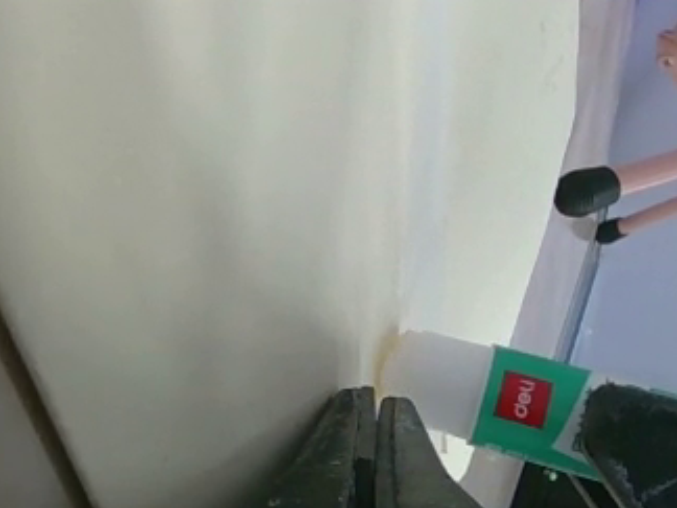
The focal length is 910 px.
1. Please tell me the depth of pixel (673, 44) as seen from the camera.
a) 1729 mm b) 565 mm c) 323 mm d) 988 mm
b) 565 mm
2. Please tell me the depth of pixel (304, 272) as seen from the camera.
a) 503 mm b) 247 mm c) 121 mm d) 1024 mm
c) 121 mm
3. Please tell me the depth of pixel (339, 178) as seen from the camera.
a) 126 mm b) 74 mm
a) 126 mm
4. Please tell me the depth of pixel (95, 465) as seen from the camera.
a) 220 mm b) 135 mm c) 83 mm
c) 83 mm
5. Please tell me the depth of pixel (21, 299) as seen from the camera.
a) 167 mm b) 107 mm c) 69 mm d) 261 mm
c) 69 mm
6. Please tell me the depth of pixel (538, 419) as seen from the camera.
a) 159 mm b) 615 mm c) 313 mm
a) 159 mm
